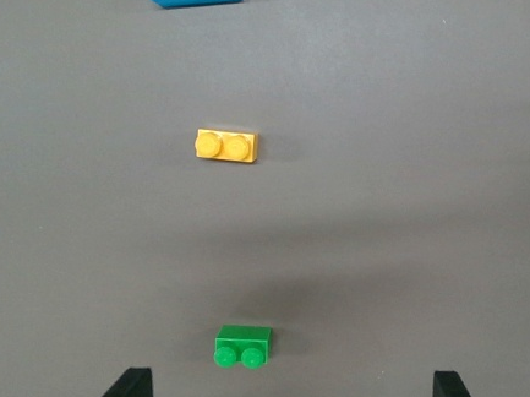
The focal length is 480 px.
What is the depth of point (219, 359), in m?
0.549
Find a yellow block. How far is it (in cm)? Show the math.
Pixel: (236, 146)
Opposite edges: (196, 142), (257, 148)
Size in pixels = sqrt((257 - 196)^2 + (148 - 142)^2) = 61 px
Physical size ≈ 6.7 cm
Distance from the camera = focal length * physical size / size in pixels = 480 * 6.7 / 61 = 52.7 cm
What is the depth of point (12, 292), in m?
0.591
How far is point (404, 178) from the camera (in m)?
0.568
